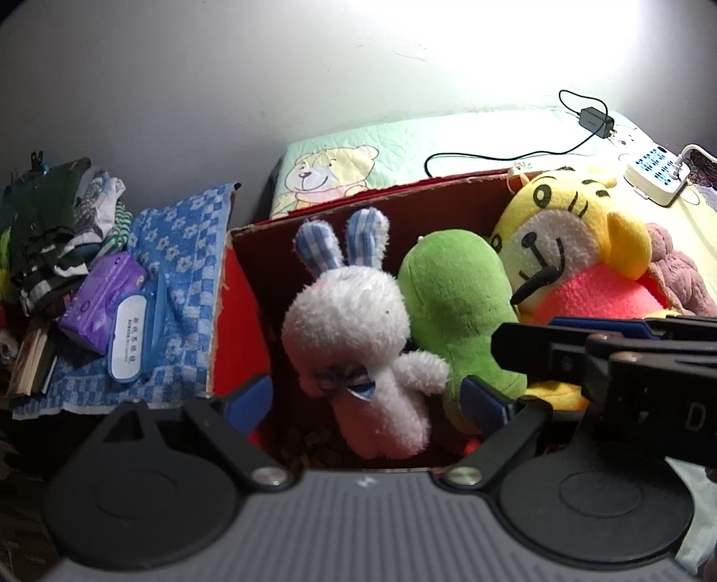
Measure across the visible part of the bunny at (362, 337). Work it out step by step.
Actual span ~ 7.3 cm
Edge pixels: (293, 366), (408, 318)
Span in the image = sqrt((408 - 293)**2 + (366 - 318)**2) = 125 px
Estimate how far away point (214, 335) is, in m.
0.185
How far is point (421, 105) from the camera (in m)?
0.557
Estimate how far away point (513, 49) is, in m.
0.455
